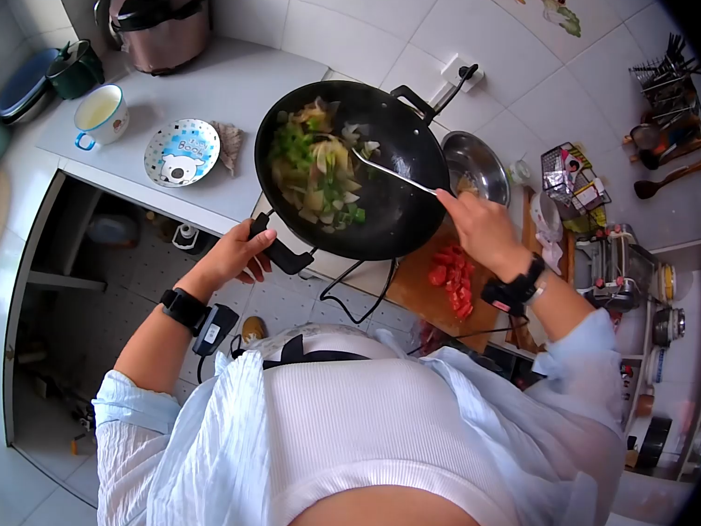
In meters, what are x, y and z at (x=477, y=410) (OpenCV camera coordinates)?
(0.117, 0.128, 0.211)

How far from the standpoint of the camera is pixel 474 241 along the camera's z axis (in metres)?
0.327

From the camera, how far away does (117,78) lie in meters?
0.562

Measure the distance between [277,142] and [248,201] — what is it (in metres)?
0.184

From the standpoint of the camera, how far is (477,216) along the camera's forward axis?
0.320m

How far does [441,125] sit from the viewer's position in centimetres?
78.8

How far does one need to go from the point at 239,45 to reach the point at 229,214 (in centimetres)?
57.7

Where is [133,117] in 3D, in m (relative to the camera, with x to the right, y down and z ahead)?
(-0.594, -0.424, 0.550)

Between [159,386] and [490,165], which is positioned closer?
[159,386]

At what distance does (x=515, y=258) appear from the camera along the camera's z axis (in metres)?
0.314

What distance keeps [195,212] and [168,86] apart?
45.1 centimetres

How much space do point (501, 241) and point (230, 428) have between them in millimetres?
352

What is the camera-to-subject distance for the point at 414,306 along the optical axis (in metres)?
0.660

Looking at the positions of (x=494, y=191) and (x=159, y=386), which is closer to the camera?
(x=159, y=386)

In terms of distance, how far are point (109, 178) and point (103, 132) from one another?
0.122 m

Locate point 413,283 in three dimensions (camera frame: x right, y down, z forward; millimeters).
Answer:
(152, 48, 678)

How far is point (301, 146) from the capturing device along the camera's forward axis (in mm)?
476

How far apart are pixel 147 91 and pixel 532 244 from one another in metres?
1.303

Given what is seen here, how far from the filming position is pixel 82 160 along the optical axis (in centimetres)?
45.9

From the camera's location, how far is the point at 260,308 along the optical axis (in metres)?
1.248
